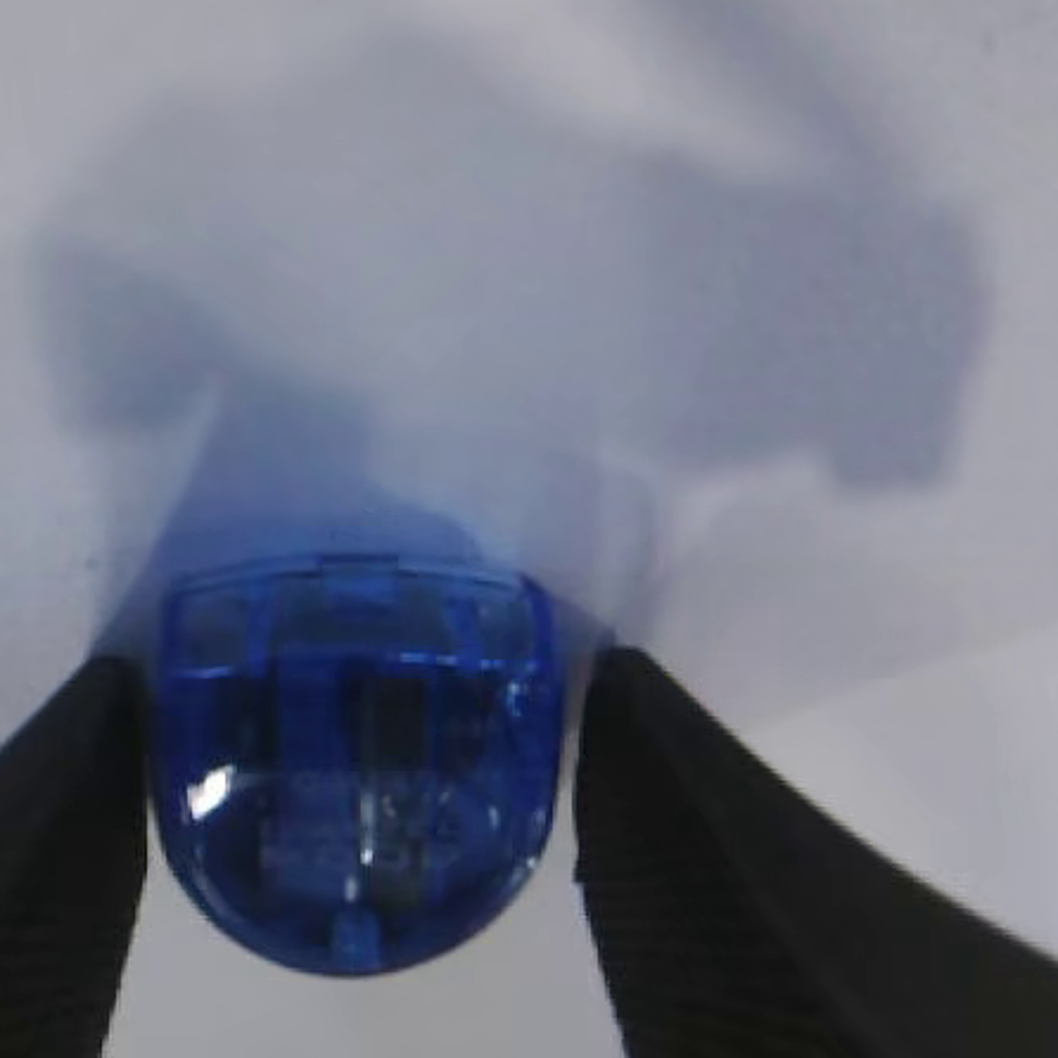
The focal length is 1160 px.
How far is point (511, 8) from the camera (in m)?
0.09
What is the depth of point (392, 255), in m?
0.10
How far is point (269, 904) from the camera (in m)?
0.10
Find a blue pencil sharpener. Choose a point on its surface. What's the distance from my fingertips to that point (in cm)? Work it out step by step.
Where the fingertips would meet: pixel (354, 687), depth ≈ 12.1 cm
Blue pencil sharpener: pixel (357, 755), depth ≈ 10.1 cm
Ahead = object depth − fingertip depth = 10.1 − 12.1 = -2.0 cm
Right of the fingertips ≈ 0.0 cm
Down from the fingertips ≈ 0.2 cm
Total distance = √(ahead² + right² + down²) = √((-2.0)² + 0.0² + 0.2²) = 2.0 cm
